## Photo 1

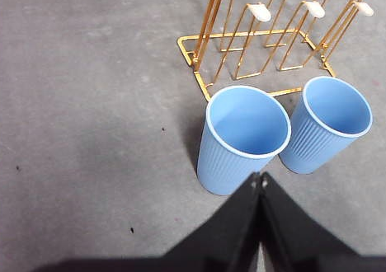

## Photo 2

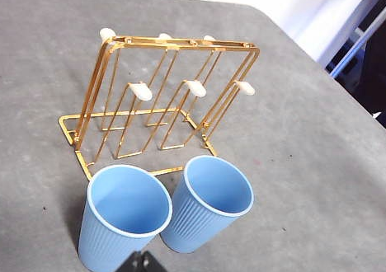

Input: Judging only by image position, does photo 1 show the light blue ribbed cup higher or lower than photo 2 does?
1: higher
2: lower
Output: 1: higher
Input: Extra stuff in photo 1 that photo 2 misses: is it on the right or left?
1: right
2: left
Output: 2: left
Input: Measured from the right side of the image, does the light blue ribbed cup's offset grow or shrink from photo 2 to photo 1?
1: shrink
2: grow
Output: 1: shrink
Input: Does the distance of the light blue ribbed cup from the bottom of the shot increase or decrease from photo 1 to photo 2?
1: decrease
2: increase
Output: 1: decrease
